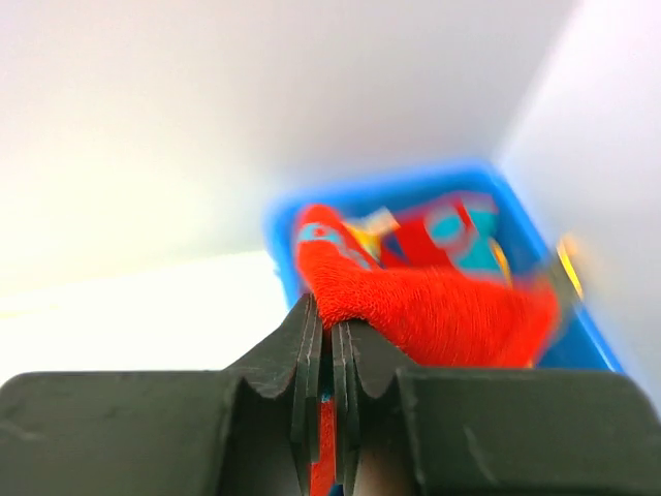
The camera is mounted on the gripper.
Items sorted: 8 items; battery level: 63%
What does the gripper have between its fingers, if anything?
The gripper is holding a piece of red fabric with some light blue on it.
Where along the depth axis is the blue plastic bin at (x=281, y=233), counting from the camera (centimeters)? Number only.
47.1
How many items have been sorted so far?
8 items have been sorted so far.
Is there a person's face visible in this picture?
No, there is no face in view.
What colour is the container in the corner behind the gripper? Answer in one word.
Blue
